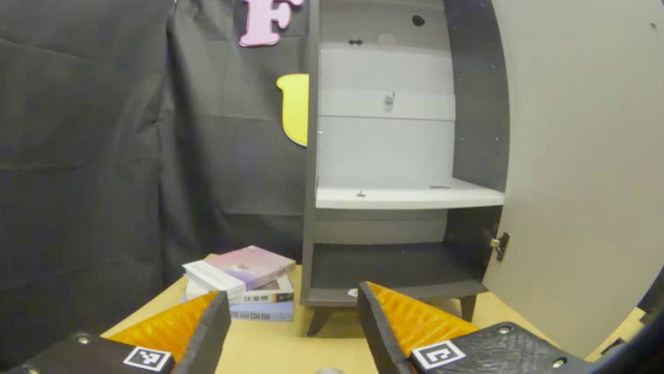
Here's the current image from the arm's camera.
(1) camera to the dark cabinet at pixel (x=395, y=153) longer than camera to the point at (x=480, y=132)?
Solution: Yes.
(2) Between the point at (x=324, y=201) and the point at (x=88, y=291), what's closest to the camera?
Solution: The point at (x=324, y=201).
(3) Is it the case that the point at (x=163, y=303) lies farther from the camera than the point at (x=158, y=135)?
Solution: No.
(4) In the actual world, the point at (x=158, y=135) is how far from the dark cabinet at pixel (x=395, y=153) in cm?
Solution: ~95 centimeters.
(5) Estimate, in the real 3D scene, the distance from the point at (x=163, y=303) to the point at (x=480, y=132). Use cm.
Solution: ~89 centimeters.
